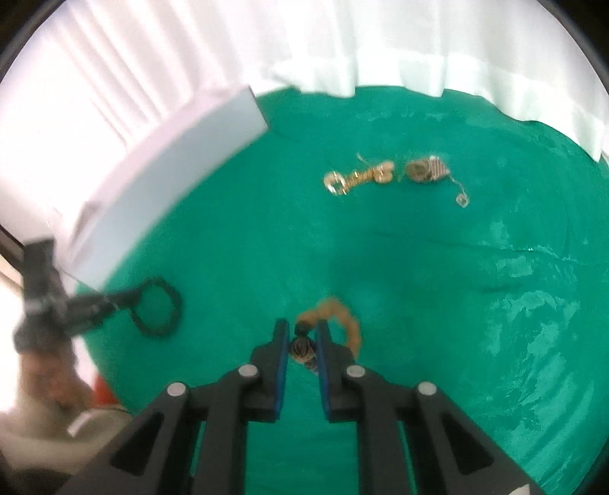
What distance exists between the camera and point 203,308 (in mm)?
233

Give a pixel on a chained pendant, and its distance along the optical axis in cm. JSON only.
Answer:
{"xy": [426, 169], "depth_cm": 21.5}

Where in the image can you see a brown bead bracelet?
[342,316]

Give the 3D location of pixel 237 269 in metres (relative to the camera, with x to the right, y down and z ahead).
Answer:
(-0.066, 0.007, 0.243)

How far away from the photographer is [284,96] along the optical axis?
1.557 feet

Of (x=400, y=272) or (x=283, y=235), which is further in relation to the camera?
(x=283, y=235)

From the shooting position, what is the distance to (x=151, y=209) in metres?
0.350

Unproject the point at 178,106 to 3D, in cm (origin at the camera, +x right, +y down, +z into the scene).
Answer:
(-42.5, -54.7, 60.6)

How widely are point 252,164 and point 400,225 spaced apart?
0.808ft

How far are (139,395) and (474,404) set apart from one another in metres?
0.340

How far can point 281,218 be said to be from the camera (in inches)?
10.15

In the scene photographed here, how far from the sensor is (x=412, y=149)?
0.249m

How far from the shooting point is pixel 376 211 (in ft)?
0.724

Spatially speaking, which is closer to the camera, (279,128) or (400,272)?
(400,272)

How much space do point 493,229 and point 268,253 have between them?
23.1cm

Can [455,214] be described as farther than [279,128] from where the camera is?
No

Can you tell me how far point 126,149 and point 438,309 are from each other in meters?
1.320

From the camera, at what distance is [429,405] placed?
54 mm

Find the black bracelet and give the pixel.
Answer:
(157,308)

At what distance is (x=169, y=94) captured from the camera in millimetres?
556
